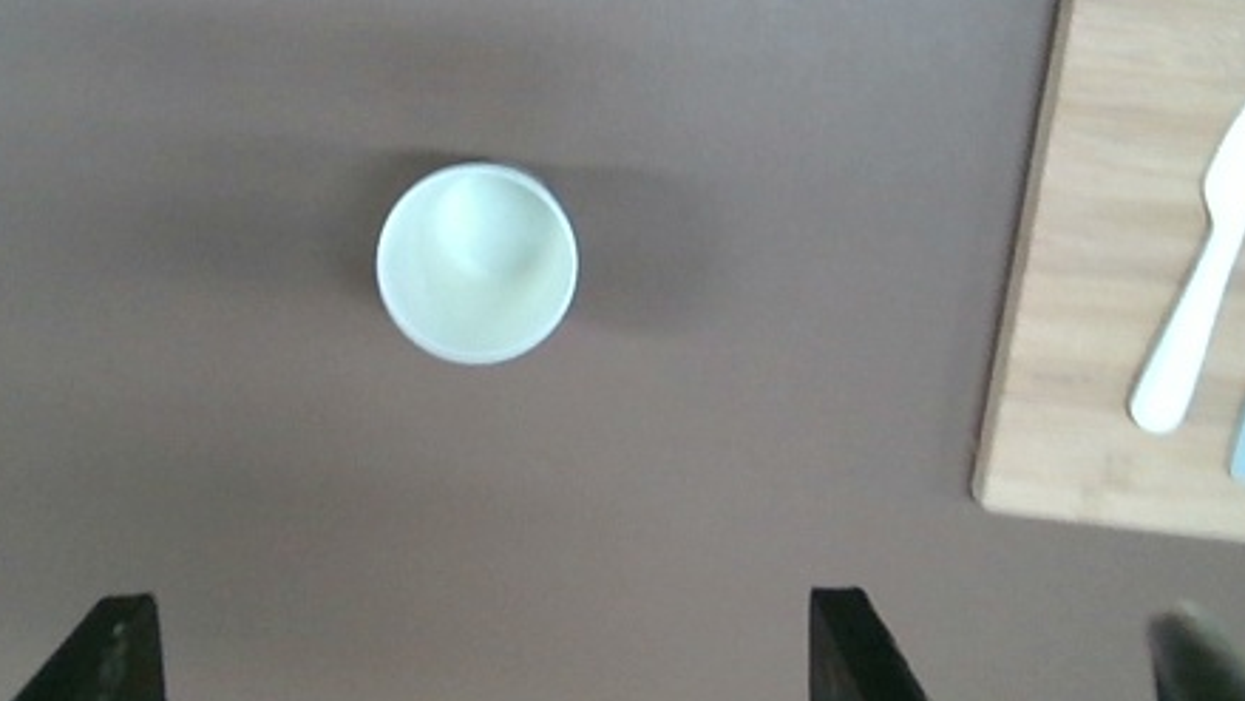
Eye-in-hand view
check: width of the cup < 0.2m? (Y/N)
Y.
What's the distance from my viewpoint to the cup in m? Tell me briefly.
0.491m.
